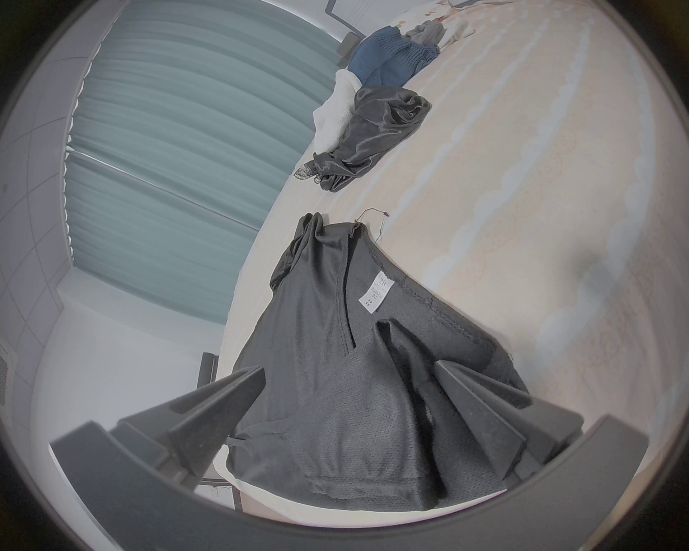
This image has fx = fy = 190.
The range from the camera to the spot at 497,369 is 7 centimeters.
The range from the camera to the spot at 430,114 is 17 centimeters.
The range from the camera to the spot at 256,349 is 36 centimeters.
